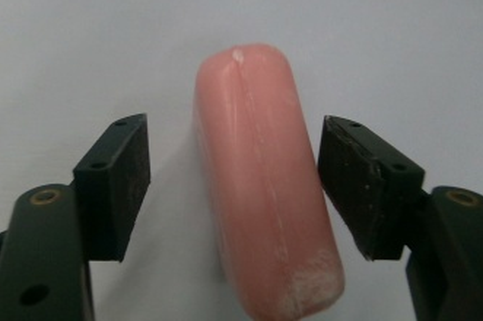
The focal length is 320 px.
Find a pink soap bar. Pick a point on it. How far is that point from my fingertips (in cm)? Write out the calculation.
Where the fingertips would meet: pixel (228, 132), depth ≈ 10.8 cm
Pink soap bar: pixel (279, 256), depth ≈ 8.3 cm
Ahead = object depth - fingertip depth = 8.3 - 10.8 = -2.5 cm
Right of the fingertips ≈ 1.2 cm
Down from the fingertips ≈ 3.3 cm
Distance = √(ahead² + right² + down²) = √((-2.5)² + 1.2² + 3.3²) = 4.3 cm
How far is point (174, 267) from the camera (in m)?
0.129
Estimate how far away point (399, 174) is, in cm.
7.0
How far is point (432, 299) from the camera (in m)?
0.064
